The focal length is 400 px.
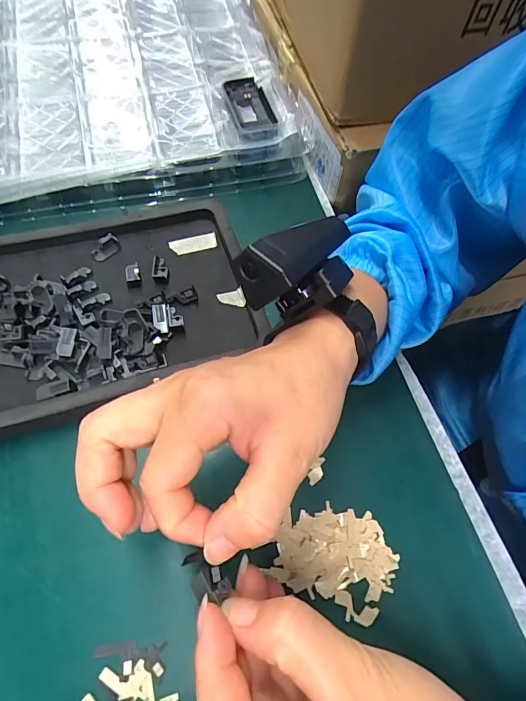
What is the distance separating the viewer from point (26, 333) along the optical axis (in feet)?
0.88

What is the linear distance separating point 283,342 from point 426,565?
0.539 feet

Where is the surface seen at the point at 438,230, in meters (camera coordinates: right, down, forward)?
(0.118, -0.081, 0.273)

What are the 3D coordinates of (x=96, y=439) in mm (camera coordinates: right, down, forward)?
(-67, 36, 162)

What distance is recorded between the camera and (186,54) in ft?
1.36

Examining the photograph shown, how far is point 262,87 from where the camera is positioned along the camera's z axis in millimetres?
399

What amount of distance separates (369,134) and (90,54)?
0.882ft

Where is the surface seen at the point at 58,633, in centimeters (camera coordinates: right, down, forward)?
(-10.9, 15.0, 21.5)

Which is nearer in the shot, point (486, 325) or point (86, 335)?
point (86, 335)

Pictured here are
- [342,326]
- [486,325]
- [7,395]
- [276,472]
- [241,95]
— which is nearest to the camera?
[276,472]

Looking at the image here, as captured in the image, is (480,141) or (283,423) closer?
(283,423)

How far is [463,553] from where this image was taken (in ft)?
0.80

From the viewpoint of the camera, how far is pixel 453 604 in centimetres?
23.1

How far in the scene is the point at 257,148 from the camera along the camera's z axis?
0.36m

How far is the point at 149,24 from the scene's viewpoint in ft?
1.37

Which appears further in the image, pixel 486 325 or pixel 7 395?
pixel 486 325

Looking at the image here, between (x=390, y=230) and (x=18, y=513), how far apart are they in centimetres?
28.7

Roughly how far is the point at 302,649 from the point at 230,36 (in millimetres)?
538

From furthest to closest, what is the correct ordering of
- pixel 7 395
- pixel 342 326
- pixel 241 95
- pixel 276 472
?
1. pixel 241 95
2. pixel 7 395
3. pixel 342 326
4. pixel 276 472

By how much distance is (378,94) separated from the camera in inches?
12.34

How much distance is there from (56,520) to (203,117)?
0.35 m

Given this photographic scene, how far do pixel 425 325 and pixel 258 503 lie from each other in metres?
0.19

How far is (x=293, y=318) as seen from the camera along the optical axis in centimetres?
21.8
